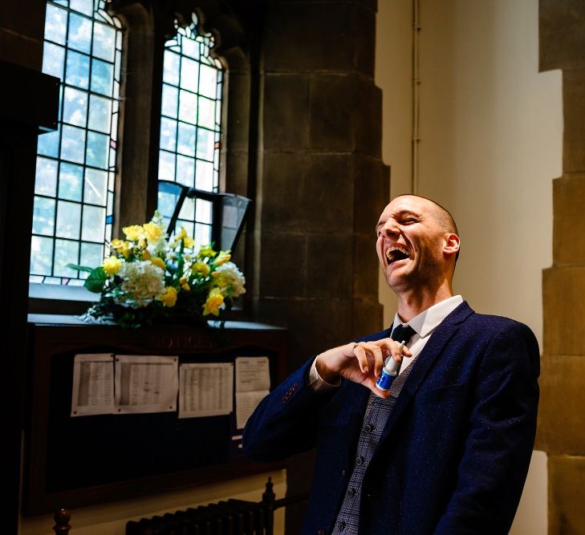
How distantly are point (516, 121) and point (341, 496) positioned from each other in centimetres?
299

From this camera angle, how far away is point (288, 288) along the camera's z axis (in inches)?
151

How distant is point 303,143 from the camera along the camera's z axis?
388cm

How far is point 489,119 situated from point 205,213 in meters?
1.73

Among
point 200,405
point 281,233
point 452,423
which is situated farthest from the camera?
point 281,233

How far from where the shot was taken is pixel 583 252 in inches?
146

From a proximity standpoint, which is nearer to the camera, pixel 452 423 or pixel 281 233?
pixel 452 423

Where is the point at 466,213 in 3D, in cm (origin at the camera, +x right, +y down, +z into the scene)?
(100, -31, 416)

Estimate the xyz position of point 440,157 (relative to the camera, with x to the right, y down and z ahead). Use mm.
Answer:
(879, -654, 4297)

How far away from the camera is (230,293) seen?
313 centimetres

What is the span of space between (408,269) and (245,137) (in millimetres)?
2381

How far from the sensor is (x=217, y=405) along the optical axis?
10.6 ft

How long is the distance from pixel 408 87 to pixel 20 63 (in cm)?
251

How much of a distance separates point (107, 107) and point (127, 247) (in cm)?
88

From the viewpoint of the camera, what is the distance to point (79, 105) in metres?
3.26

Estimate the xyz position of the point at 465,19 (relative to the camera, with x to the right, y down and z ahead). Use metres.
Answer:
(1.03, -1.47, 4.29)

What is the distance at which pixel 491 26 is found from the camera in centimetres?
418

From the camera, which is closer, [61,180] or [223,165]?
[61,180]

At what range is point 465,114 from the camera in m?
4.24

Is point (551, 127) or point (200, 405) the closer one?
point (200, 405)

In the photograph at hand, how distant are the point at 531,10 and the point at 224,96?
1776mm

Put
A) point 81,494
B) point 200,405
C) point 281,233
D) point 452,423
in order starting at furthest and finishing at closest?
point 281,233
point 200,405
point 81,494
point 452,423

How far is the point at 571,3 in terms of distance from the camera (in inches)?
153
